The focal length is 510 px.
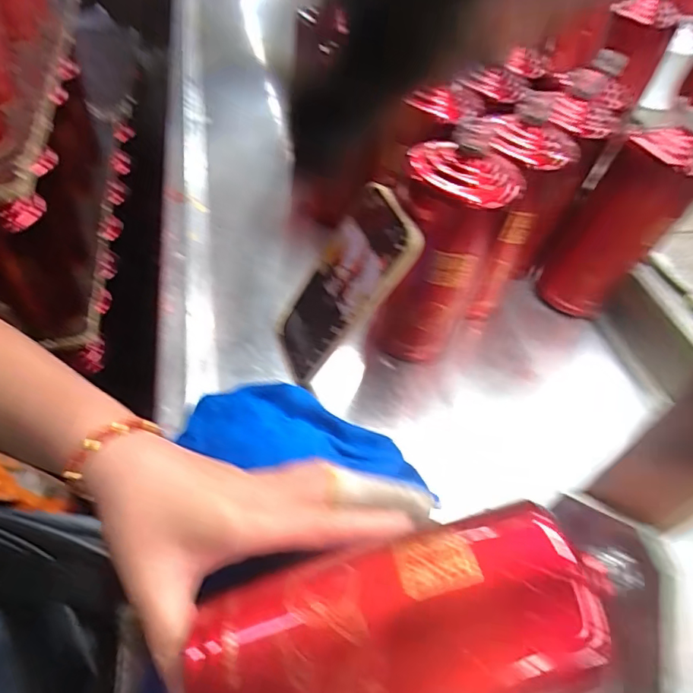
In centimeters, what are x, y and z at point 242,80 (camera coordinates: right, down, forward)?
(-23.2, -59.5, 112.9)

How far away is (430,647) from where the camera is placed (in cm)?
20.7

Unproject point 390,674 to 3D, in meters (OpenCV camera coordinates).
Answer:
(0.018, 0.135, 0.208)

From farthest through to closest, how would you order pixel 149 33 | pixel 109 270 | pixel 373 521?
pixel 149 33, pixel 109 270, pixel 373 521

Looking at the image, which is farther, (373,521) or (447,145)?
(447,145)

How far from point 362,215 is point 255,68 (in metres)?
0.899

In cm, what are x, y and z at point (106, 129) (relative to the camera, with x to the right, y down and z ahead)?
(-41.9, -37.9, 88.3)

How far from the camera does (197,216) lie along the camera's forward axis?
54.9cm

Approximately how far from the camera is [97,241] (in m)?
0.728

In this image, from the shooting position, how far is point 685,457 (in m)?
0.214

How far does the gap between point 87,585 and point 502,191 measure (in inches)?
16.13

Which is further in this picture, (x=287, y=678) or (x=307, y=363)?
(x=307, y=363)

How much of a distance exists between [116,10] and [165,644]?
56.74 inches

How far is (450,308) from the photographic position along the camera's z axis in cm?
40.1

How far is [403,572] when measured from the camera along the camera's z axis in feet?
0.704

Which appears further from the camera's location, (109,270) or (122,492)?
(109,270)

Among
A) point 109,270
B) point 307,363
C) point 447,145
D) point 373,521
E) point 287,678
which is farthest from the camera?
point 109,270

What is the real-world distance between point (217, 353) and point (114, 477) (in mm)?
194

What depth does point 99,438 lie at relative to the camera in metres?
0.264

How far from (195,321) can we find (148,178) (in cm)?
68.5

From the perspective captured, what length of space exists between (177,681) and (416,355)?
0.302 meters

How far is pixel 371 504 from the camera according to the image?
0.280m

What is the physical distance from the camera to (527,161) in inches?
15.08
